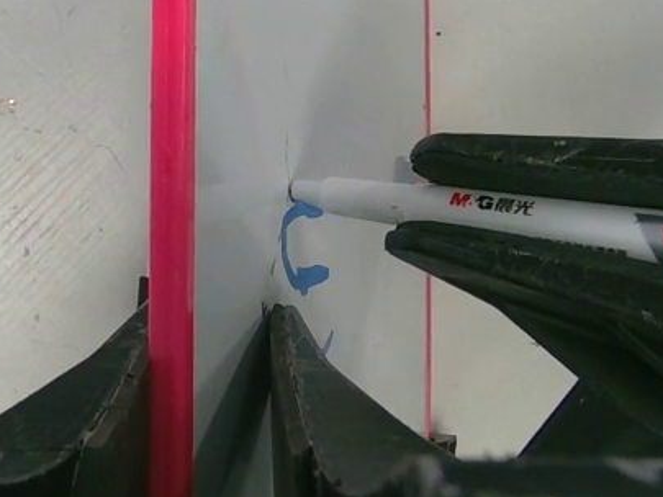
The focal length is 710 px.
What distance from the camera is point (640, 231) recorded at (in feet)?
0.40

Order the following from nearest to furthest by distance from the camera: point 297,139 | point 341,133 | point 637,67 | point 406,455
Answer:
point 406,455, point 297,139, point 341,133, point 637,67

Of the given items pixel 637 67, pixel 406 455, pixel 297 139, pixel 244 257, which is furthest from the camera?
pixel 637 67

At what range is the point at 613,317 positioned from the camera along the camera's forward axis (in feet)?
0.41

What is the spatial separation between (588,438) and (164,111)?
41.6cm

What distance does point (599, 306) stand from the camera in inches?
4.85

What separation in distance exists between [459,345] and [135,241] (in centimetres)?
19.7

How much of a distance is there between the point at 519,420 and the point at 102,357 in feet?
1.23

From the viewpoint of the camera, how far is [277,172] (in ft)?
0.50

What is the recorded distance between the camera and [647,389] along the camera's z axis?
14.9 centimetres

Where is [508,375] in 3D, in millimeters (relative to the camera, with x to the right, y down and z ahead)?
(103, 75, 439)

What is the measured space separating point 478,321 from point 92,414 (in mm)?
365

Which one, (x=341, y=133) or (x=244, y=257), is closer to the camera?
(x=244, y=257)

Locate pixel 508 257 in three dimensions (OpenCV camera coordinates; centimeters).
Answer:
(3.0, 0.2, 12.9)

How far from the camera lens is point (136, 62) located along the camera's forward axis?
1.181 ft

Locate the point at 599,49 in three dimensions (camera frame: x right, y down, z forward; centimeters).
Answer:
(16.4, -12.3, 45.8)

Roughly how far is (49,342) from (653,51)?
40.7cm

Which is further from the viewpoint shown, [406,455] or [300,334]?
[300,334]

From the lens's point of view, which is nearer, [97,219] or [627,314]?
[627,314]

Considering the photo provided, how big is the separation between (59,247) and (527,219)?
0.913ft

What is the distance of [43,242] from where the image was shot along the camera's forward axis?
1.133 feet

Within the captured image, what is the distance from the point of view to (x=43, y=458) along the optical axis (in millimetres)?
69

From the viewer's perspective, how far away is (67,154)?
1.143 ft
